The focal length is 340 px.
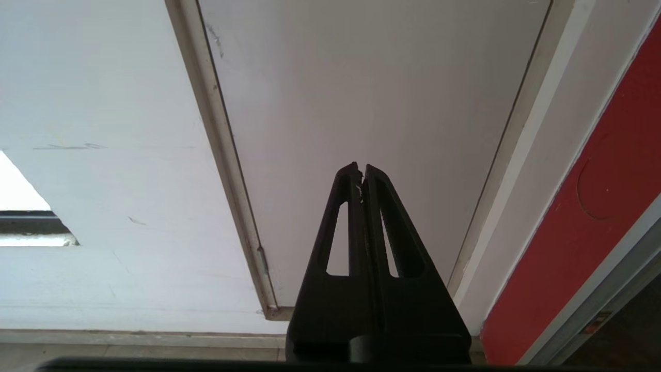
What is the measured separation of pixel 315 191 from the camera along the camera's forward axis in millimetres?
717

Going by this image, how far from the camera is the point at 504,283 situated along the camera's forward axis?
84.8 centimetres

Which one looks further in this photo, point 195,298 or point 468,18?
point 195,298

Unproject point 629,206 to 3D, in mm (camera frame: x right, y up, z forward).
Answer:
(435, -24, 484)

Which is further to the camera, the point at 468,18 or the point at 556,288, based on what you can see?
the point at 556,288

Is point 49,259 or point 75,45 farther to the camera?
point 49,259

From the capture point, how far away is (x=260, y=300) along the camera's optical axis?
0.96 metres

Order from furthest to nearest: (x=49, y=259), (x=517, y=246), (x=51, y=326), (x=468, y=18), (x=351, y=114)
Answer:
(x=51, y=326), (x=49, y=259), (x=517, y=246), (x=351, y=114), (x=468, y=18)

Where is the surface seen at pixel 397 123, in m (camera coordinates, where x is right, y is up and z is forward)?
(0.119, 0.121, 0.603)

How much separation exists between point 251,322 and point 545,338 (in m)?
0.79

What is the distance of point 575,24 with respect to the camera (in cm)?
47.2

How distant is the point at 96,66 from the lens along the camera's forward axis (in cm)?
51.3

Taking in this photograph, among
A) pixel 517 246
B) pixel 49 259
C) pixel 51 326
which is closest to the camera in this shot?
pixel 517 246

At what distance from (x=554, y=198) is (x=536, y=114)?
0.19 metres

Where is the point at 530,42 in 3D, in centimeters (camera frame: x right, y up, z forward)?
(30.3, 22.6, 50.7)

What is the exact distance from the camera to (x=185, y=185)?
0.67 metres

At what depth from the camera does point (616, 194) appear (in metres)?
0.51

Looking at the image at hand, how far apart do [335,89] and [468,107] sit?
0.769 ft

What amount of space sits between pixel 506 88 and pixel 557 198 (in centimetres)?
25.1

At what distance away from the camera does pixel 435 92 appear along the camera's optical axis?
0.56m

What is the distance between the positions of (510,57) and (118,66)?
613 mm

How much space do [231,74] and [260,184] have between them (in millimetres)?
237

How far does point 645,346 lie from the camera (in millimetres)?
687
